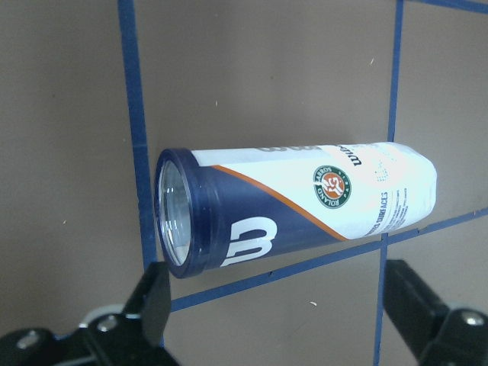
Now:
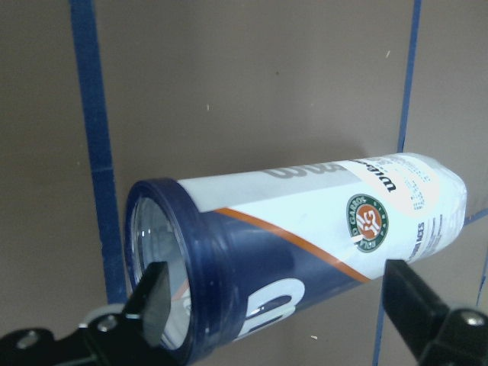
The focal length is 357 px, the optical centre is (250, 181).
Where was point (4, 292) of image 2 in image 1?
[73, 226]
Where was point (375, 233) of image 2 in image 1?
[338, 194]
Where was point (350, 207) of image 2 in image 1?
[317, 173]
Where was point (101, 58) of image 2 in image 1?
[140, 68]
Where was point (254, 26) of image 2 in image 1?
[252, 43]
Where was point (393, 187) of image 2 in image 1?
[359, 162]
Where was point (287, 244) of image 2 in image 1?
[262, 192]
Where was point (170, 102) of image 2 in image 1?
[188, 99]
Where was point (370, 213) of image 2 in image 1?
[335, 179]
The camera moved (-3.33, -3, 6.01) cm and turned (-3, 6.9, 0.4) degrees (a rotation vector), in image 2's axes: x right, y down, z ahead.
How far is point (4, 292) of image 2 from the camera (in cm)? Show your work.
In image 1: (73, 226)
Lens distortion: small
Without the rotation = (73, 226) rotated by (3, -6.9, -0.4) degrees = (17, 211)
Disparity in y = 211 - 292 = -81 px
Pixels from centre = 211 - 181 = 30 px
Depth = (focal length * move down - pixels from centre * move ahead) / disparity = (357 * (-3) - 30 * 6.01) / (-81) = (-1071 - 180.3) / (-81) = -1251.3 / (-81) = 15.4 cm
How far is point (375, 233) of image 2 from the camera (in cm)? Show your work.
In image 1: (338, 194)
Lens distortion: small
Without the rotation = (338, 194) rotated by (3, -6.9, -0.4) degrees = (293, 175)
Disparity in x = 293 - 375 = -82 px
Pixels from centre = 293 - 250 = 43 px
Depth = (focal length * move right - pixels from centre * move ahead) / disparity = (357 * (-3.33) - 43 * 6.01) / (-82) = (-1188.81 - 258.43) / (-82) = -1447.24 / (-82) = 17.6 cm
